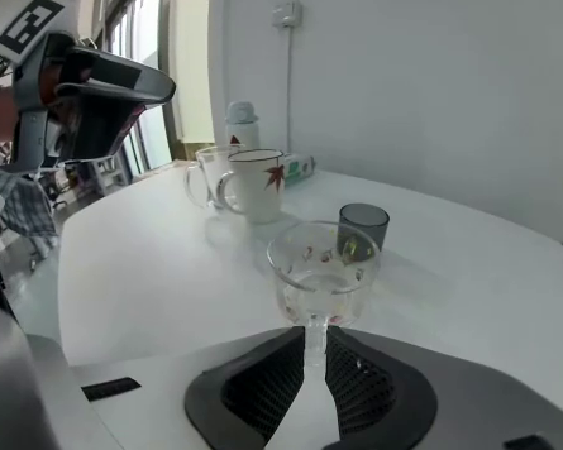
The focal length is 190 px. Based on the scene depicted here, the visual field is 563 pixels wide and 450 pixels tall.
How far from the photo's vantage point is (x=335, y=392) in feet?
0.268

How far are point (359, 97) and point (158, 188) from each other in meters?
0.612

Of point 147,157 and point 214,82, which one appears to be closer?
point 214,82

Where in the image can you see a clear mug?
[206, 173]

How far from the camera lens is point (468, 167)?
36.7 centimetres

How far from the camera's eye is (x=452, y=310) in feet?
0.419

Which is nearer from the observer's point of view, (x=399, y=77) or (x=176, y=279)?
(x=176, y=279)

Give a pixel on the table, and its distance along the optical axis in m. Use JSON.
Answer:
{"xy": [142, 262], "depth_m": 0.233}

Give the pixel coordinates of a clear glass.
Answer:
(323, 269)

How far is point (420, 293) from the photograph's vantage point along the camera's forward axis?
0.152 m

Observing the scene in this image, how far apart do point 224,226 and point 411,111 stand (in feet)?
1.767

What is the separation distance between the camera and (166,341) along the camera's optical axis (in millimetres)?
139

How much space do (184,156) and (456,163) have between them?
1.870m

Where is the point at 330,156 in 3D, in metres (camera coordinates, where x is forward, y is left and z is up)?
(0.597, -0.157, 0.229)

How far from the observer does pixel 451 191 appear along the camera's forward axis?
42.1 centimetres

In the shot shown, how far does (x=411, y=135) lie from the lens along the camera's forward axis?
1.409ft

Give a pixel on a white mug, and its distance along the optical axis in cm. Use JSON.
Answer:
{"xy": [257, 185], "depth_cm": 24.3}

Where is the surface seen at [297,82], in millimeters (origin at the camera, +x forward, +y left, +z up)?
(545, -39, 461)

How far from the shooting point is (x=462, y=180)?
39.0cm

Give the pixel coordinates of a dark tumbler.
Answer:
[363, 226]

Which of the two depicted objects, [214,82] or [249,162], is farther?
[214,82]

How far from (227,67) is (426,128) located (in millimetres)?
747
